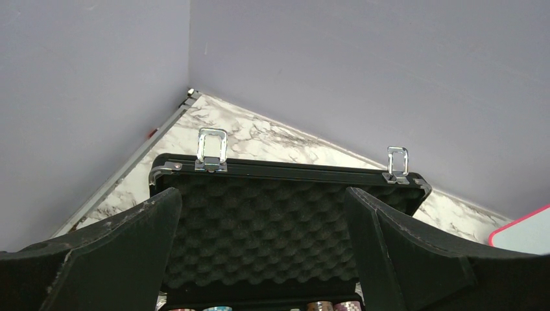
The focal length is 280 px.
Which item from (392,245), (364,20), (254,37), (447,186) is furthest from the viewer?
(447,186)

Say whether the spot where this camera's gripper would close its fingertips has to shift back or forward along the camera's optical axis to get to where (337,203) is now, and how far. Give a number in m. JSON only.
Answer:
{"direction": "forward", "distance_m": 0.169}

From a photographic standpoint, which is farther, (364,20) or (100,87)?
(364,20)

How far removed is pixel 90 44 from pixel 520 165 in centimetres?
80.2

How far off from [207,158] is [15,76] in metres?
0.23

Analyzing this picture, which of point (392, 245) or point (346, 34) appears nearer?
point (392, 245)

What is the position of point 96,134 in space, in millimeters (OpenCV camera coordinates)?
(-287, -38, 442)

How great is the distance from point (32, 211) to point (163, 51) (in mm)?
339

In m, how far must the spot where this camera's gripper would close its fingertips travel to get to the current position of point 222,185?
0.13

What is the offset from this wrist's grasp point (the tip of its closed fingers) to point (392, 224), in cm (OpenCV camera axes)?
(4.5, 0.3, -5.6)

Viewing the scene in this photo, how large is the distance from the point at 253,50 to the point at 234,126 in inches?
6.66

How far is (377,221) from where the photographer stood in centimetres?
10.4

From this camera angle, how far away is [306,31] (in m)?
0.53

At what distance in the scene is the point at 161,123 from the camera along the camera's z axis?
63.7 cm

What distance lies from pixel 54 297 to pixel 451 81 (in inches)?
24.03

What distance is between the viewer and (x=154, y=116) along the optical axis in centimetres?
59.4

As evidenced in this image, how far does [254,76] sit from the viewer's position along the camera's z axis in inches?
24.92

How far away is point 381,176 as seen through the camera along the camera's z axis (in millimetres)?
304

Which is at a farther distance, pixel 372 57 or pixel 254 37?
pixel 254 37

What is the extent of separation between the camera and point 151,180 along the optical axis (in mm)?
244

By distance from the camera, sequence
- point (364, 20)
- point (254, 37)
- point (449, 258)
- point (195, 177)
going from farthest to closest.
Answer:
point (254, 37)
point (364, 20)
point (195, 177)
point (449, 258)

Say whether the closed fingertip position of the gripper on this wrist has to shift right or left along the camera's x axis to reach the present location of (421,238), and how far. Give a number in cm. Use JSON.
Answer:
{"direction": "right", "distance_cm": 4.8}

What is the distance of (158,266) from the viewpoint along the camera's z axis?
118 mm

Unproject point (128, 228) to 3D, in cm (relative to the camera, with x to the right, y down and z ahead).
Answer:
(-5.0, 2.3, 9.4)

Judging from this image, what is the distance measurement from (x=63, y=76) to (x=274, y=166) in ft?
0.95

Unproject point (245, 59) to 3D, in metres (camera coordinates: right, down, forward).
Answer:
(-0.070, -0.217, 0.610)

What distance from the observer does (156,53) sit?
51.5 centimetres
